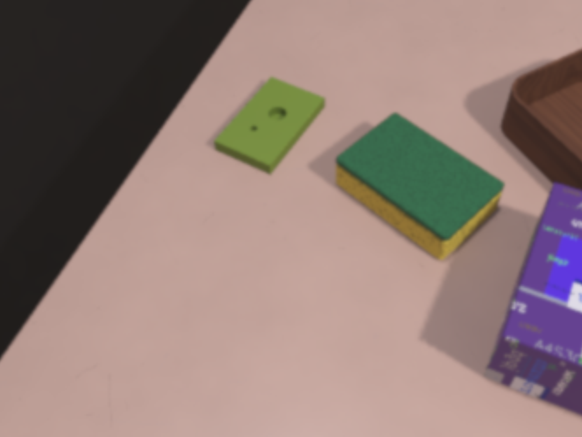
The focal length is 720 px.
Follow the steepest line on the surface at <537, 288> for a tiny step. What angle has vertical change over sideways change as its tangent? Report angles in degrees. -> About 0 degrees.
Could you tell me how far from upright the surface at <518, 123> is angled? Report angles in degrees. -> About 0 degrees.
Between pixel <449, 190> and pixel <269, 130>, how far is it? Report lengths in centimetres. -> About 14.4 cm.
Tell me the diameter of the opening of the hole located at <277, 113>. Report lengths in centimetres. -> About 1.4 cm.
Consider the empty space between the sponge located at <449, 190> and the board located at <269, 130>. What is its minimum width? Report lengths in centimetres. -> About 4.4 cm.
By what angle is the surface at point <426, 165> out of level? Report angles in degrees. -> About 0 degrees.
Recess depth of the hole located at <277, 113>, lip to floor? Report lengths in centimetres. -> About 0.8 cm.
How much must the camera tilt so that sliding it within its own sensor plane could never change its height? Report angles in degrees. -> About 37 degrees.
